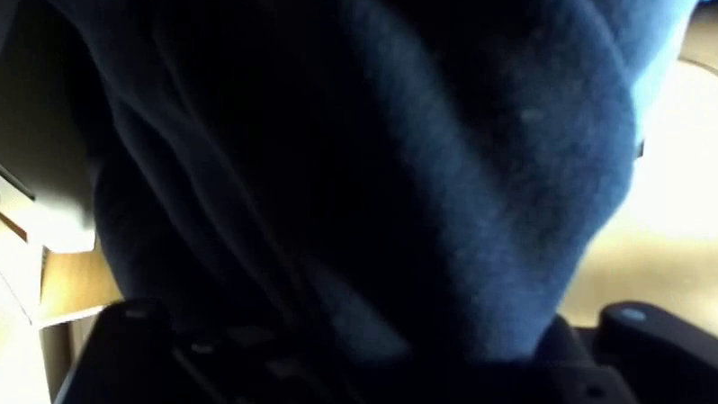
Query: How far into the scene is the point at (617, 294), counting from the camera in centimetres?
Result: 43.8 cm
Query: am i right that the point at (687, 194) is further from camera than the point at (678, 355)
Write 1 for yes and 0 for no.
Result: 1
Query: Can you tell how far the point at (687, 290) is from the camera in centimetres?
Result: 45.0 cm
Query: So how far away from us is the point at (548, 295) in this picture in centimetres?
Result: 11.1 cm
